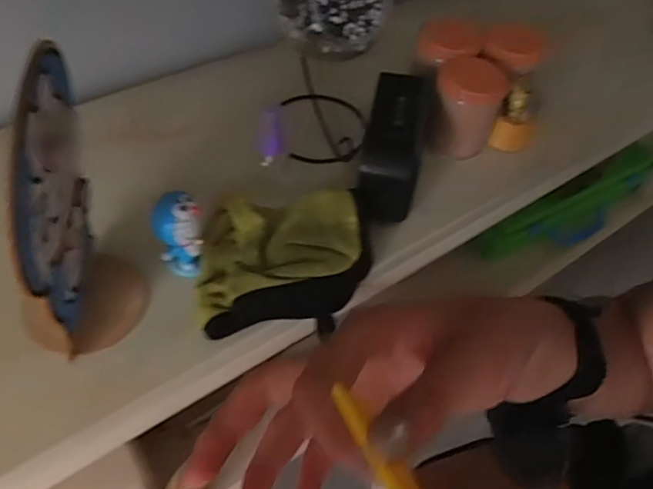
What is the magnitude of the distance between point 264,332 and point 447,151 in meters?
0.26

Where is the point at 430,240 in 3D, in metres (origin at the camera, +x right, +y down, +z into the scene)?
(0.094, -0.004, 0.492)

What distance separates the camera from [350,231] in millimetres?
441

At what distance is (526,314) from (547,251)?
75.4 centimetres

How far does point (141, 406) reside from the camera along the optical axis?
1.274ft

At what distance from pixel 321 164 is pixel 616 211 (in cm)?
75.1

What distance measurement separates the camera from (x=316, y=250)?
1.378 ft

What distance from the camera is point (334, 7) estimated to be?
448 mm

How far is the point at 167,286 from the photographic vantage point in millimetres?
433

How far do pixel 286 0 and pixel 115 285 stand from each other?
10.63 inches

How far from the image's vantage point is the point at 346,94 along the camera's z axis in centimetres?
56.3

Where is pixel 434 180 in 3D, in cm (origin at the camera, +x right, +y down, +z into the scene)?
(10.5, -6.3, 53.3)

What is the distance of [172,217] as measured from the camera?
38.9 centimetres

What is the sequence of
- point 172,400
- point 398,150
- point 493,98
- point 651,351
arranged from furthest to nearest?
point 493,98
point 398,150
point 172,400
point 651,351

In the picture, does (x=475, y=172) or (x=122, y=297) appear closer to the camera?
(x=122, y=297)

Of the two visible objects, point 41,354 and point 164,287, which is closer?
point 41,354

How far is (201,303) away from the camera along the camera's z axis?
407 mm

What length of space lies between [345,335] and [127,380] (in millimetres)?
233

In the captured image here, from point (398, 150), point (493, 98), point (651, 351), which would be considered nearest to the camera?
point (651, 351)

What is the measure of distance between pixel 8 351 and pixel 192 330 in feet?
0.41

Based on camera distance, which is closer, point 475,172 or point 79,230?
point 79,230

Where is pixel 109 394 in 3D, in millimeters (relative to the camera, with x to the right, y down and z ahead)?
(-150, 103, 377)

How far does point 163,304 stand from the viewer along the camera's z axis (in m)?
0.42
